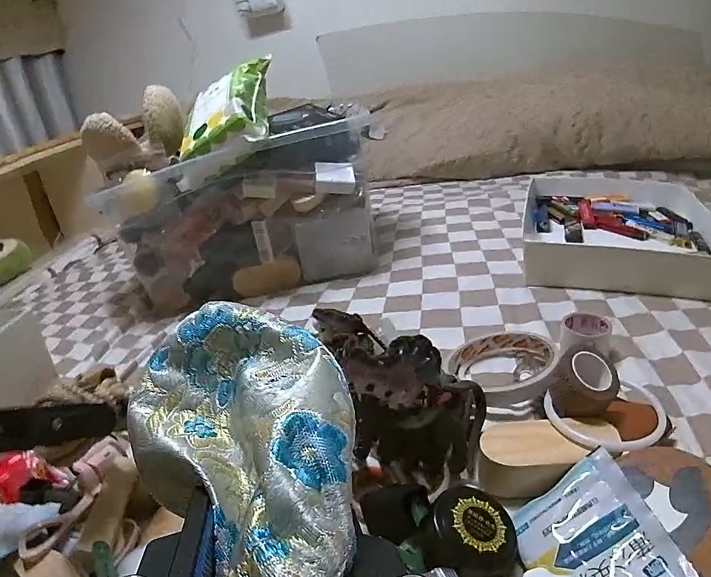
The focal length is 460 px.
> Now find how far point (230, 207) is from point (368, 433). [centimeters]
38.4
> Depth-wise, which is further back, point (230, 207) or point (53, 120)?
point (53, 120)
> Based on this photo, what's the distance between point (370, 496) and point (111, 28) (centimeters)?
163.0
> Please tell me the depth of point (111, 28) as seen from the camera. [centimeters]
121.5
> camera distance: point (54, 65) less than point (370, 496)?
No.
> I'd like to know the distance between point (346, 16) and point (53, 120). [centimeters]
99.1
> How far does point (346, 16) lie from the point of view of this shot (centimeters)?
114.5
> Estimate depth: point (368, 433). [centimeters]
24.7
